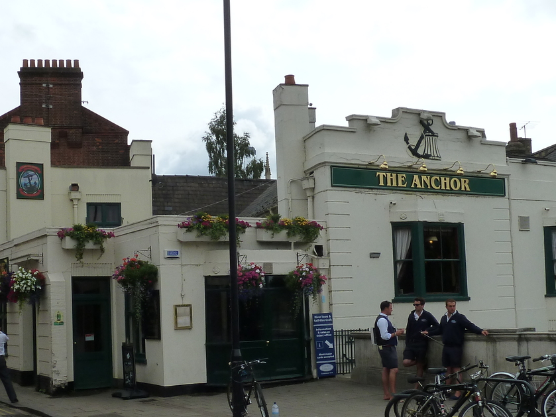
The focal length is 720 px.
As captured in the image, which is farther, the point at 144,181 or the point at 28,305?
the point at 144,181

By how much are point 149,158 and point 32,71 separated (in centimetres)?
642

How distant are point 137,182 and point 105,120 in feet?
18.1

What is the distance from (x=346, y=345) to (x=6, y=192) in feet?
44.8

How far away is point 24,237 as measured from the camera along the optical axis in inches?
726

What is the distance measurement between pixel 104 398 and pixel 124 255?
346 centimetres

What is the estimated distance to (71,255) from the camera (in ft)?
55.7

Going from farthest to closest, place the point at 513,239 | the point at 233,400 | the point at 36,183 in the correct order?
the point at 36,183, the point at 513,239, the point at 233,400

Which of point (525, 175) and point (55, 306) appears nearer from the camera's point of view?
point (55, 306)

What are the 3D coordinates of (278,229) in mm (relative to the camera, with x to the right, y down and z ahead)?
(4, 498, 16716)

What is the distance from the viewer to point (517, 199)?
2127cm

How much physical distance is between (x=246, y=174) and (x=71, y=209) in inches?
773

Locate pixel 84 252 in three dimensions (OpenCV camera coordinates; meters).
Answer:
(-4.62, 1.06, 16.94)

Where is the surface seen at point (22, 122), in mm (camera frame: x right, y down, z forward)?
(-9311, -3130, 26044)

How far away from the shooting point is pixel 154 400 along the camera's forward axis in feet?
48.6

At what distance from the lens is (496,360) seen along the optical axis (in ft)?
41.3

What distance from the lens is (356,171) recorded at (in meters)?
18.7

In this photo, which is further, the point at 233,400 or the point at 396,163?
the point at 396,163

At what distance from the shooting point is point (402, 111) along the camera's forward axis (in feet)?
64.8

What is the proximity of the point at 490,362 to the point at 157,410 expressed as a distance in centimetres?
614

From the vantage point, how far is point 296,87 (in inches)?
772

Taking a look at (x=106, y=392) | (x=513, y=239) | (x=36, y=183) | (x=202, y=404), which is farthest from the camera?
(x=36, y=183)

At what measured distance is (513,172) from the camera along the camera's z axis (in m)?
21.3
